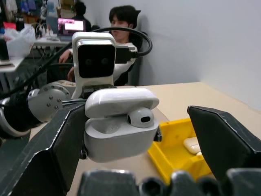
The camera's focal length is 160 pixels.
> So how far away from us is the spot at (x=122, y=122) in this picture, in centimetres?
Close to 10.4 centimetres.
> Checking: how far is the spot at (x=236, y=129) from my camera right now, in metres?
The spot at (x=236, y=129) sits about 0.066 metres away.
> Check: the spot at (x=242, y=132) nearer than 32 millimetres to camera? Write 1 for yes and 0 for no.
0
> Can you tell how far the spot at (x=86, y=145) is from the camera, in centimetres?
The spot at (x=86, y=145) sits about 10.6 centimetres away.
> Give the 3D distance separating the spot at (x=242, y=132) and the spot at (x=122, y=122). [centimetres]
6.3 centimetres
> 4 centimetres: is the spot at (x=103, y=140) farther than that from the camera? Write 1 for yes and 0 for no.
1
